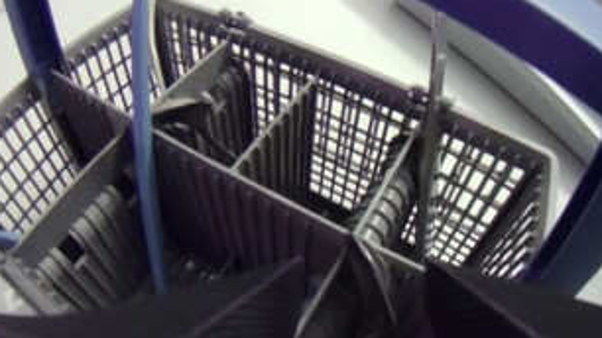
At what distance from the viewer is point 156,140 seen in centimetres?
16.1

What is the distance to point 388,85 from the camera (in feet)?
0.593

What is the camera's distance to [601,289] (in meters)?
0.242

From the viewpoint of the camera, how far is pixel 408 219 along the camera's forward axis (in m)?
0.179

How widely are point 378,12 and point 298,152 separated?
269mm

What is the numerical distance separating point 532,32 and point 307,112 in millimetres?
150

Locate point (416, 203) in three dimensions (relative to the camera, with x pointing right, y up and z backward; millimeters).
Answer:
(48, -14, -181)

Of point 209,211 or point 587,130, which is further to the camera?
point 587,130

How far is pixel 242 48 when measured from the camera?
8.21 inches

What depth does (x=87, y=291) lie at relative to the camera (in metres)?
0.170

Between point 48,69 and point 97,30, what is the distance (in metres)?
0.035

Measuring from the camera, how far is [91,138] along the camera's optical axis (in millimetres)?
200

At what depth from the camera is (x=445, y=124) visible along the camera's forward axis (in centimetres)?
17.4

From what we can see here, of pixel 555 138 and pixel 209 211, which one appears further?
pixel 555 138

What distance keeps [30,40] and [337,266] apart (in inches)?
6.12

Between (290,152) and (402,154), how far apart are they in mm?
55

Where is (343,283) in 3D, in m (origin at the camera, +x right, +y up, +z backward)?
(0.013, -0.038, -0.143)

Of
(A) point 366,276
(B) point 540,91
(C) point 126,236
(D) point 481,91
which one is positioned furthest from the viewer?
(D) point 481,91

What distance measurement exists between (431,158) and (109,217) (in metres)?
0.134

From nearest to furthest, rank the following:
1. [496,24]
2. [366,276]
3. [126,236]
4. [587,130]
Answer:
1. [496,24]
2. [366,276]
3. [126,236]
4. [587,130]

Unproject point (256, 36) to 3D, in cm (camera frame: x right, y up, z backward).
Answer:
(-2.1, 6.1, -19.9)

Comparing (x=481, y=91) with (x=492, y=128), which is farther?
(x=481, y=91)

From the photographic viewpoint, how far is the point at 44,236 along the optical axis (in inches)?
5.79
